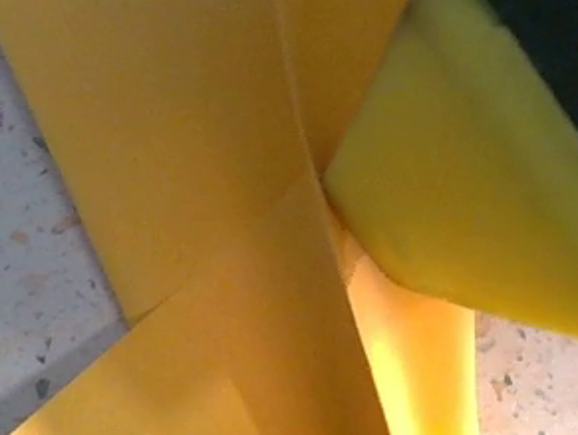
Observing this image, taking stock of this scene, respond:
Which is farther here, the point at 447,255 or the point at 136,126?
the point at 136,126

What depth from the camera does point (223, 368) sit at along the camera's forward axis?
9.5 cm

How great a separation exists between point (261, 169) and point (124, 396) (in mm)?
35

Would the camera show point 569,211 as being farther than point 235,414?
No

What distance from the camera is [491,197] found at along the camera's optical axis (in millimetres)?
59

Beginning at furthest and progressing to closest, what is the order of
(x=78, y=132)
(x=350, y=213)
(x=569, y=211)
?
(x=78, y=132), (x=350, y=213), (x=569, y=211)

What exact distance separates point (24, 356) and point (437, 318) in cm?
5.1

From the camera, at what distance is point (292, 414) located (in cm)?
9.4

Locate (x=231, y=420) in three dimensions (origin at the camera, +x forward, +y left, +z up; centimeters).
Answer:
(9.3, 0.7, -2.4)

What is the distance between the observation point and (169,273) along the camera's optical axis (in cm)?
10.1

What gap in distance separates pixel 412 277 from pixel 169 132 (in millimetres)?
43

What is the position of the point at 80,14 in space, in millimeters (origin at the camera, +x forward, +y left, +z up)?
(113, 28, 28)

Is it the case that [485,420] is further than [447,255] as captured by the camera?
Yes

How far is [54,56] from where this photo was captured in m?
0.110

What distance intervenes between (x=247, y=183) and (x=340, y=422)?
0.112ft

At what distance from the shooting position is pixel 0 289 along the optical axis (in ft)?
0.324

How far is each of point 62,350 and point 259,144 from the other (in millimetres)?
37

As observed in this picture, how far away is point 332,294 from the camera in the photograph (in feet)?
0.317

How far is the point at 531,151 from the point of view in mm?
53

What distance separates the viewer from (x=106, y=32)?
11.2 cm

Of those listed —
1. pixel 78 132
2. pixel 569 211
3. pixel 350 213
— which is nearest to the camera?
pixel 569 211

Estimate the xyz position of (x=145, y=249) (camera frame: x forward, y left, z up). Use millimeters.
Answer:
(102, 18, -4)
